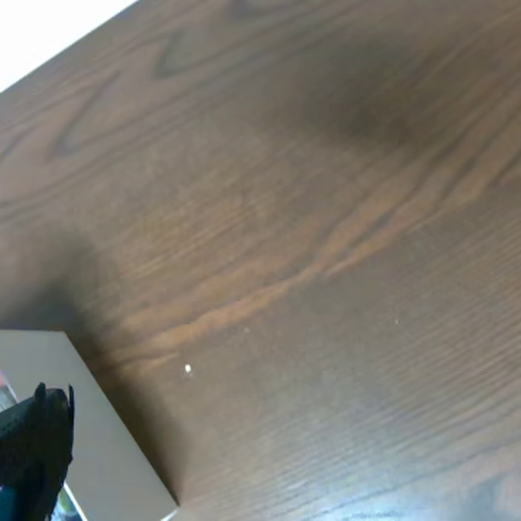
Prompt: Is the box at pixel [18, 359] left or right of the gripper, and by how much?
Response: Left by 21.8 cm.

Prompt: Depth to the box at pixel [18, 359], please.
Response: Roughly 35.7 cm.

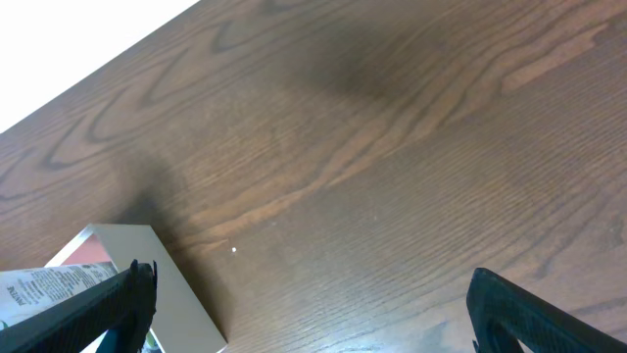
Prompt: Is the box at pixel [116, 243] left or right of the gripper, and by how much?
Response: Left by 21.9 cm.

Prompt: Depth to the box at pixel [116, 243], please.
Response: Roughly 35.3 cm.

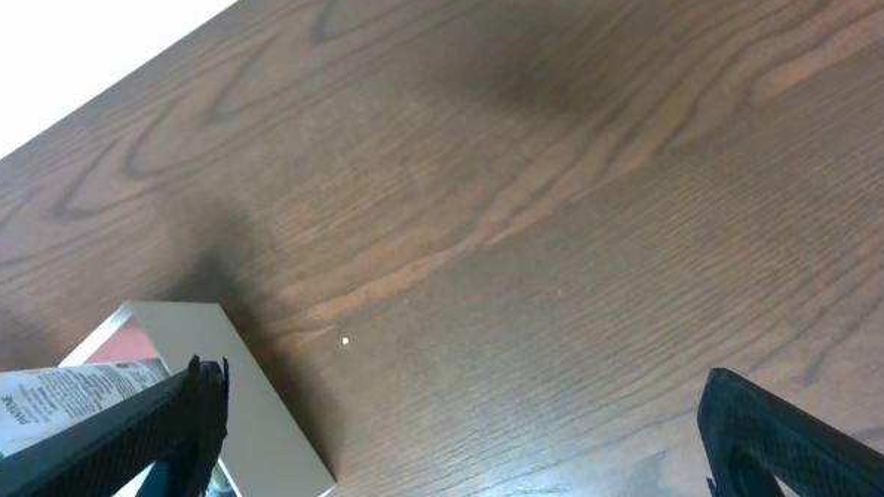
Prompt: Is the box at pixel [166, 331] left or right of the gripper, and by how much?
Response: Left by 21.9 cm.

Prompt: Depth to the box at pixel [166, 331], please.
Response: Roughly 35.3 cm.

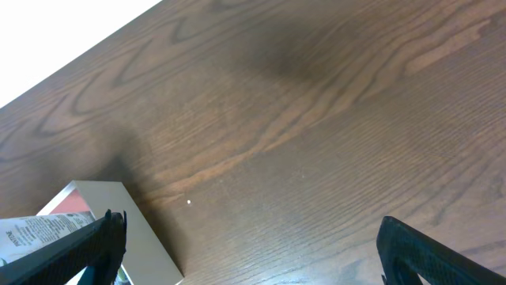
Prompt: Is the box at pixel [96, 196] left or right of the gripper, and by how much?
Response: Left by 21.8 cm.

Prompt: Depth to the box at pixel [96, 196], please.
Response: Roughly 35.7 cm.

